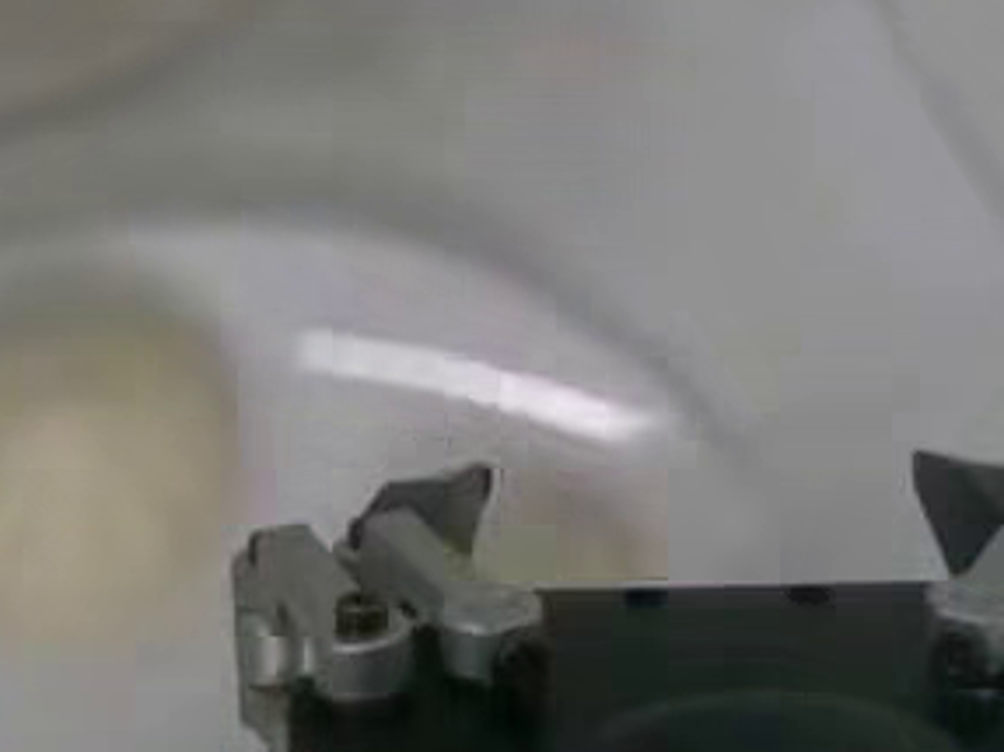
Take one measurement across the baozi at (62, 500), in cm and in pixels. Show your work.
Actual span ≈ 9.9 cm
Endpoints: (62, 274), (62, 648)
Span in pixels = 648 - 274 = 374 px
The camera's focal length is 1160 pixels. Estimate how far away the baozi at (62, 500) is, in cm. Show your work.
Distance = focal length * actual span / span in pixels = 1160 * 9.9 / 374 = 30.7 cm
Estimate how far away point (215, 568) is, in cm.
30.3
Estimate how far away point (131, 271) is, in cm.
32.6
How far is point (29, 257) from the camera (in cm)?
33.4
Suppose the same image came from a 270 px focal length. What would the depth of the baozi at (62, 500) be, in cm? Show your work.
Distance = focal length * actual span / span in pixels = 270 * 9.9 / 374 = 7.1 cm
